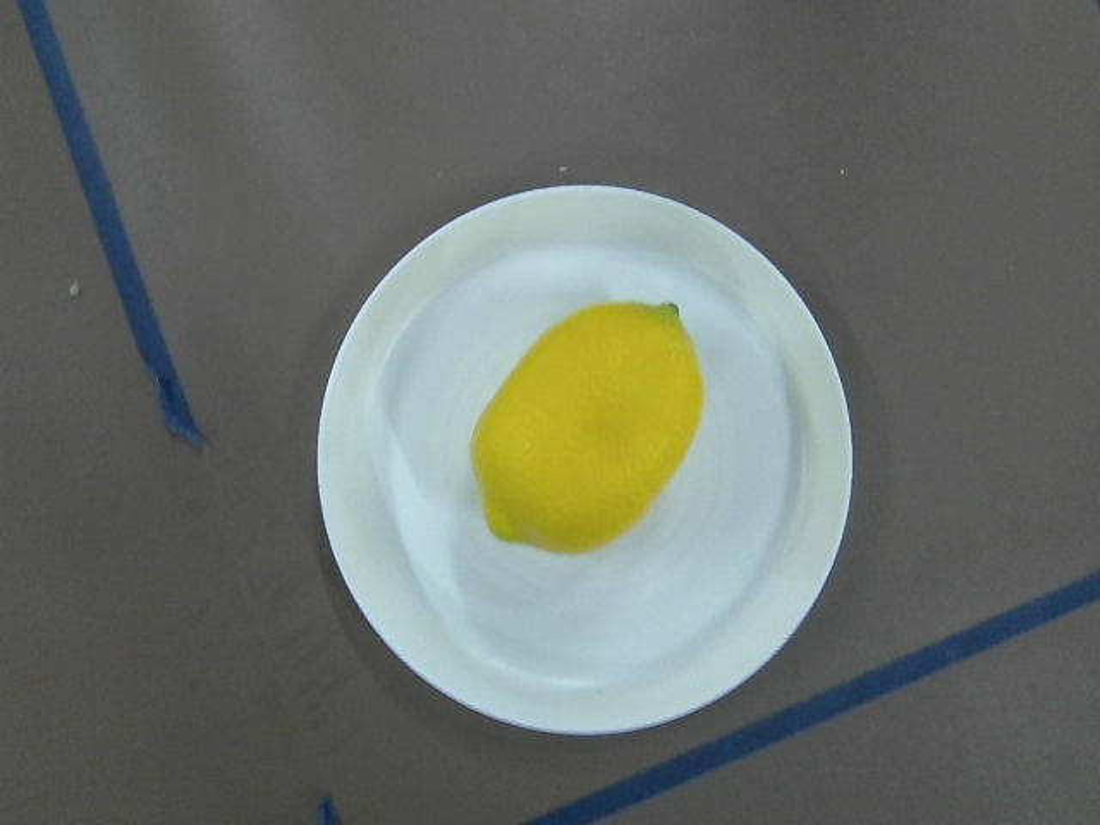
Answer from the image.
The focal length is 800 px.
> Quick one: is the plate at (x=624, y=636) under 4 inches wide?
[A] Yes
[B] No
[B] No
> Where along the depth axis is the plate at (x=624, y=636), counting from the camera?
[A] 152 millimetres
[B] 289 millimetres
[B] 289 millimetres
